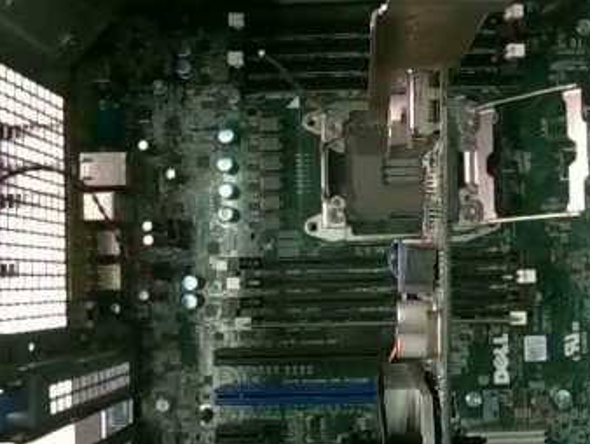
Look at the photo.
Would you say the point at (582, 432) sits under 0.4 m away from the camera? Reply YES or NO. Answer: YES
Tell me how far into the scene the point at (44, 114) sits, measured from the camera. Answer in m. Answer: 0.333 m
Give me the depth of the point at (498, 20). Answer in m. Answer: 0.351 m
